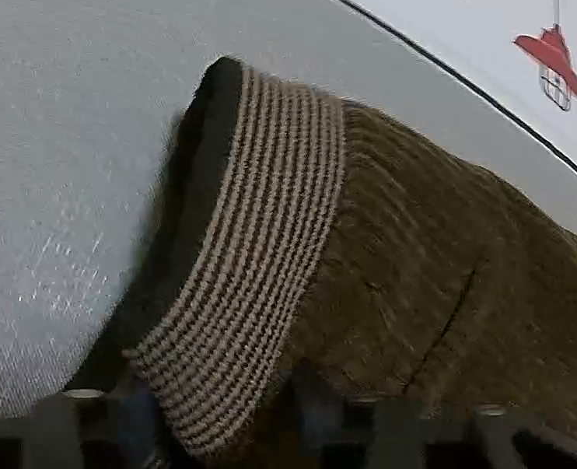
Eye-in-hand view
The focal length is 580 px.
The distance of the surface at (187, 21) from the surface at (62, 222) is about 10.5 cm.
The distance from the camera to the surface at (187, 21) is 23.7 cm.
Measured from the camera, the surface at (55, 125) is 20.2 cm away.
